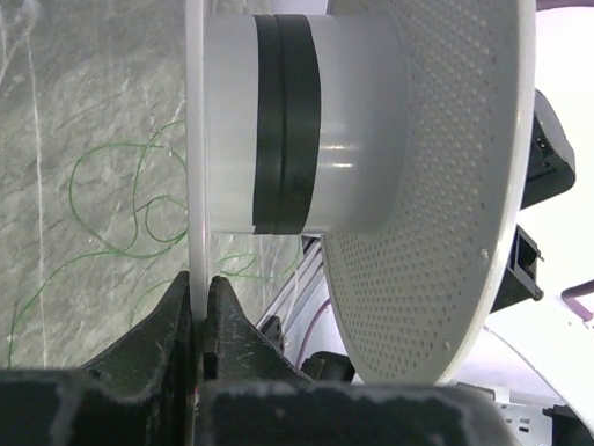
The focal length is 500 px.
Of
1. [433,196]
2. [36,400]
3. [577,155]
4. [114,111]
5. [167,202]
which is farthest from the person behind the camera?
[577,155]

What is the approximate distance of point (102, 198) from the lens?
1.326ft

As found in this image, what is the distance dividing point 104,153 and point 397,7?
30.3 centimetres

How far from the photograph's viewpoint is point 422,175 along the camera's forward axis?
15.7 cm

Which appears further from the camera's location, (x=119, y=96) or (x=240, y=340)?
(x=119, y=96)

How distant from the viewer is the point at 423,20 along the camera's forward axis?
15.6cm

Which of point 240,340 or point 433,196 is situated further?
point 433,196

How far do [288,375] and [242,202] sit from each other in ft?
0.319

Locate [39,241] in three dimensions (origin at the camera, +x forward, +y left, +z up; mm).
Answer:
(348, 190, -14)

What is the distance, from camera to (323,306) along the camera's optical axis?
0.880m

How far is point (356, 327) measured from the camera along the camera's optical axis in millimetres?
192

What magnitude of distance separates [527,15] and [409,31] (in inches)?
2.03

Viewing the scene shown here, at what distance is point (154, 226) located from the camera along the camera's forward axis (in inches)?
18.45

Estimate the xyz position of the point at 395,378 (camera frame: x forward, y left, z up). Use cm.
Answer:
(16.2, -3.0, -4.9)

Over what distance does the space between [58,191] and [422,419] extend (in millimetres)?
380

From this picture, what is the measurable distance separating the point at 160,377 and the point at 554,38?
66.3cm

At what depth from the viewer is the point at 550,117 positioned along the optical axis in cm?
35.5

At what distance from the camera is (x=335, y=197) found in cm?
17.3

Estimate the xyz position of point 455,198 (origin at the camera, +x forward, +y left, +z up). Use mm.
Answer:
(141, -42, 6)

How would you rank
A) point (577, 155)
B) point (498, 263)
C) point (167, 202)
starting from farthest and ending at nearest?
point (577, 155), point (167, 202), point (498, 263)

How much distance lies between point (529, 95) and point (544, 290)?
12.65 inches

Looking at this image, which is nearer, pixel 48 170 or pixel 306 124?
pixel 306 124

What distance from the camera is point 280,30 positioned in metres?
0.169
